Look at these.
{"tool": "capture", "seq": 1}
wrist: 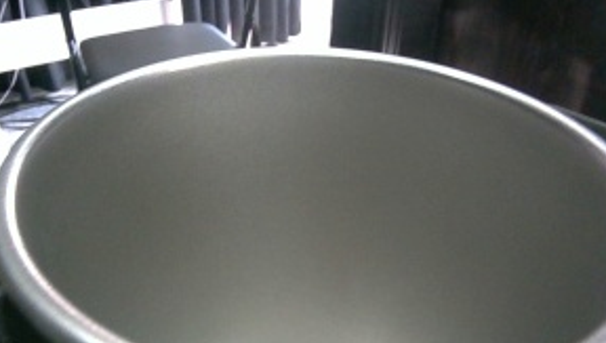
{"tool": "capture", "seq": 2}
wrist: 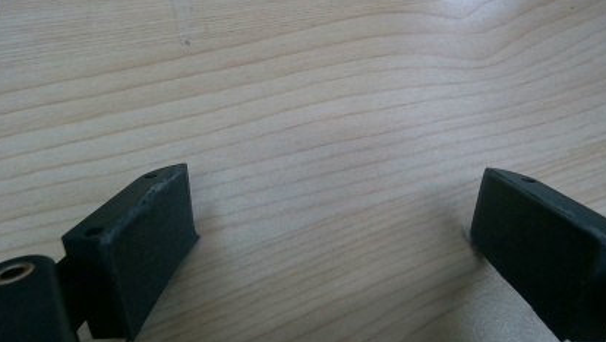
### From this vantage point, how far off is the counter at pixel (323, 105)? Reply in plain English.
It's about 0.12 meters away.

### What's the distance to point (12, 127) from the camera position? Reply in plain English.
It's about 0.12 meters away.

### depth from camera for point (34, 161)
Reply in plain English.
It's about 0.11 meters away.

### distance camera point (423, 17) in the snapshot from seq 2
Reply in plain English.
It's about 0.14 meters away.

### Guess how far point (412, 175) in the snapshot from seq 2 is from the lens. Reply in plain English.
It's roughly 0.11 meters from the lens.

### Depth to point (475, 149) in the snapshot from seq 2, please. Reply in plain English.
The camera is 0.11 meters from point (475, 149) in the snapshot from seq 2.

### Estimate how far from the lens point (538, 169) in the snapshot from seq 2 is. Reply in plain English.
Somewhere near 0.11 meters.

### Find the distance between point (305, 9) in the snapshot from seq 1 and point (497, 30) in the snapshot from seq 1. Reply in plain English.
Looks like 1.19 meters.

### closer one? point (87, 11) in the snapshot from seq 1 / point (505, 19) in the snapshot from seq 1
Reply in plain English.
Point (505, 19) in the snapshot from seq 1, I think.

